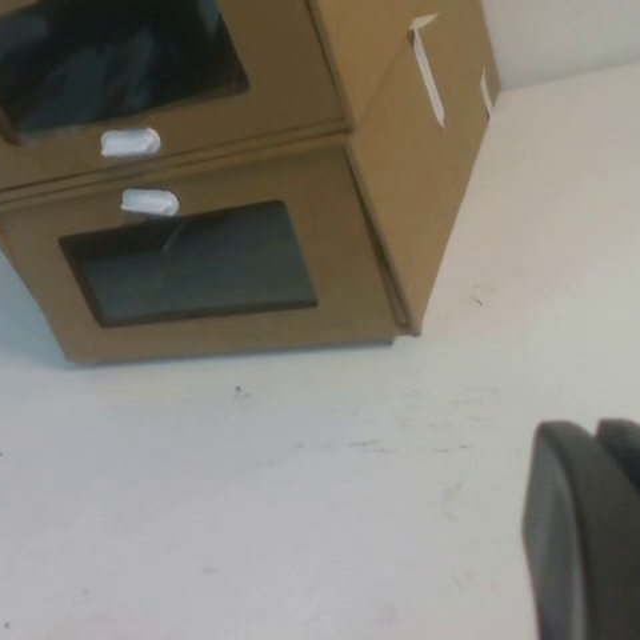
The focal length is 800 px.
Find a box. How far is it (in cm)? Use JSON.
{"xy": [302, 243], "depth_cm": 48.9}
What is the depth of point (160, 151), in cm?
48.2
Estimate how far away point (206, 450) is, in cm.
50.0
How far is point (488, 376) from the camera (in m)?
0.46
